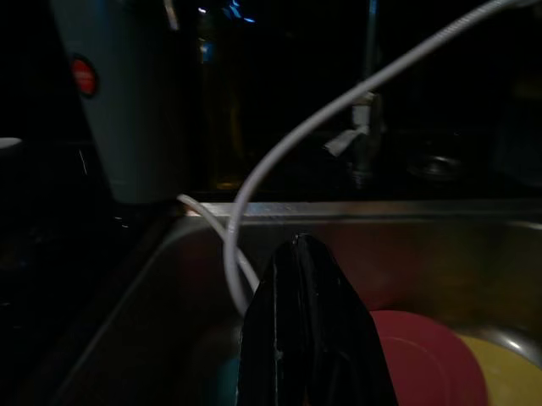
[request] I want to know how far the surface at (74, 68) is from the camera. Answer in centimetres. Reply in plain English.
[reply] Somewhere near 38.1 centimeters.
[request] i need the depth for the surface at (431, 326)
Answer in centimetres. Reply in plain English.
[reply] Maybe 43.7 centimeters.
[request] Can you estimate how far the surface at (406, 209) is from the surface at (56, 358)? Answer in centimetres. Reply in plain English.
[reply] The distance is about 39.1 centimeters.
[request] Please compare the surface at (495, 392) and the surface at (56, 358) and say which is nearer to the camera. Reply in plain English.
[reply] It's the surface at (56, 358).
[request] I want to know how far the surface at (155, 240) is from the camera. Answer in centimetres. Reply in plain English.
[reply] About 40.1 centimeters.
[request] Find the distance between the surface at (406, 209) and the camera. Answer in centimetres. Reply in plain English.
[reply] Estimated at 43.5 centimeters.
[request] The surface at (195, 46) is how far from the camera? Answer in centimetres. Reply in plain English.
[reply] Estimated at 41.1 centimeters.
